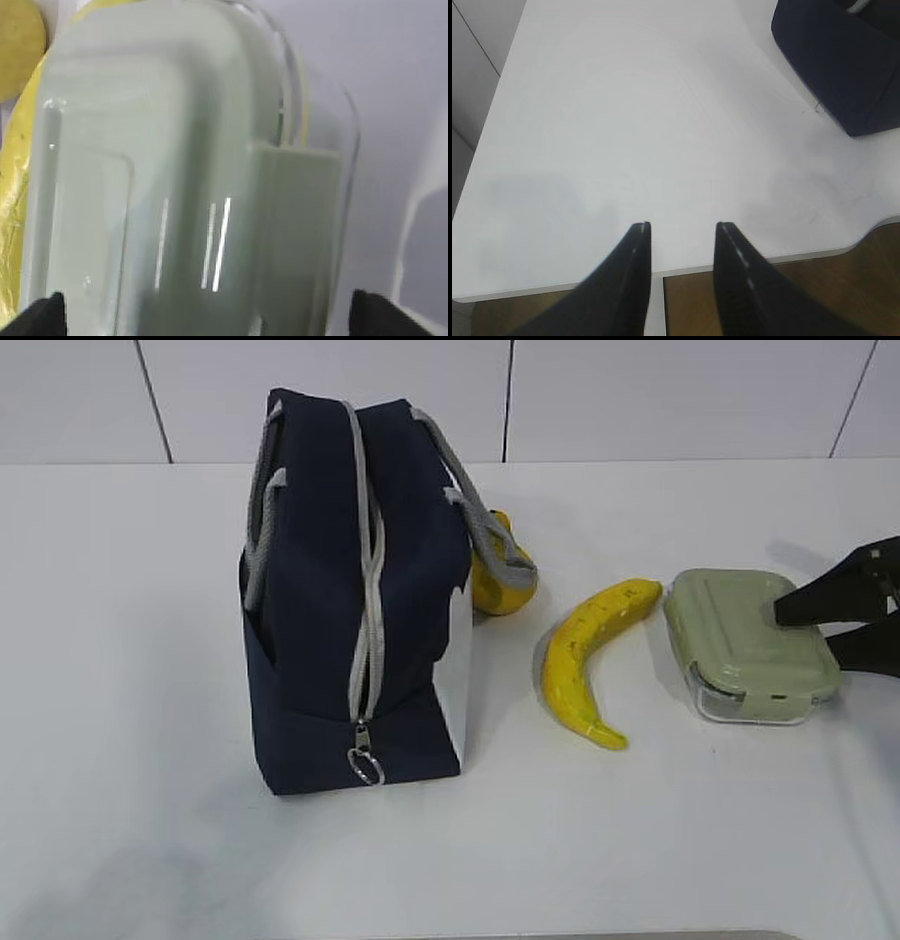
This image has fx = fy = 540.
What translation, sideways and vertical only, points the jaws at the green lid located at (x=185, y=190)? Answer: 0.1 inches to the left and 1.4 inches up
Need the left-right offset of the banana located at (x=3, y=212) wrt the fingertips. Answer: 3.5 inches to the left
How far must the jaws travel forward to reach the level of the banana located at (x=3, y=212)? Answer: Approximately 5.1 inches
